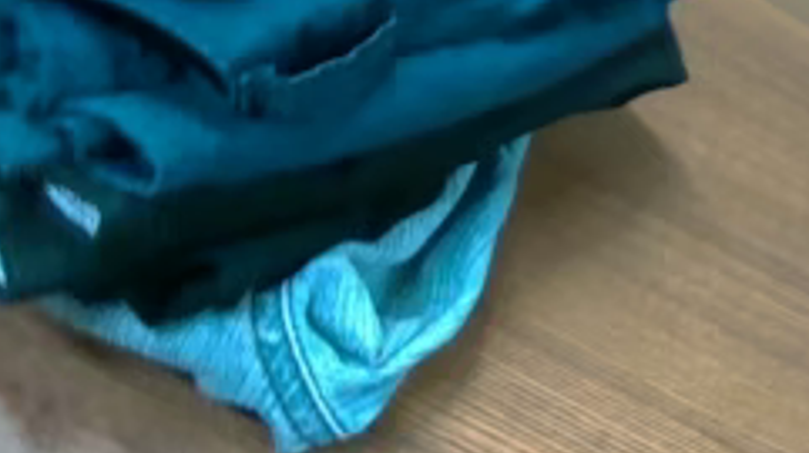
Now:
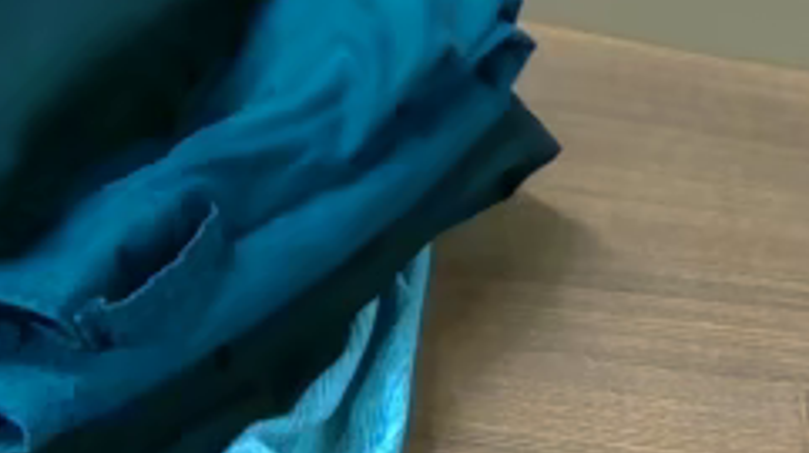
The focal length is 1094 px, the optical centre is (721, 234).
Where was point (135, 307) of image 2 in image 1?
[299, 88]
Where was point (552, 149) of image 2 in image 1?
[680, 76]
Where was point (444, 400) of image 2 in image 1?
[508, 284]
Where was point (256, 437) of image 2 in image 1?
[347, 257]
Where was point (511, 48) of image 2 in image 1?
out of view
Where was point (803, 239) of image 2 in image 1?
out of view
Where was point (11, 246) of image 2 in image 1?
out of view
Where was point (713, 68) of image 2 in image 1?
out of view
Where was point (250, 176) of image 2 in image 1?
out of view
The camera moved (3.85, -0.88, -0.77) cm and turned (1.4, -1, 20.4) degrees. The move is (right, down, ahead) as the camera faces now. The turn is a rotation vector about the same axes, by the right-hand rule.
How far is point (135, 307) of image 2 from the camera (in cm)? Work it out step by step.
Match in image 1: (299, 88)
Lens distortion: small
With the camera's turn undone = (299, 88) rotated by (-1.4, 1, -20.4) degrees = (301, 267)
Parallax in x = 301 - 135 = 166 px
Pixels from centre = 301 - 721 = -420 px
Depth = (focal length * move right - pixels from centre * move ahead) / parallax = (1094 * 3.85 - (-420) * (-0.77)) / 166 = (4211.9 - 323.4) / 166 = 3888.5 / 166 = 23.4 cm
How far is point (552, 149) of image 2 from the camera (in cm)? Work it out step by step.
Match in image 1: (680, 76)
Lens distortion: small
With the camera's turn undone = (680, 76) rotated by (-1.4, 1, -20.4) degrees = (651, 123)
Parallax in x = 651 - 552 = 99 px
Pixels from centre = 651 - 721 = -70 px
Depth = (focal length * move right - pixels from centre * move ahead) / parallax = (1094 * 3.85 - (-70) * (-0.77)) / 99 = (4211.9 - 53.9) / 99 = 4158 / 99 = 42.0 cm
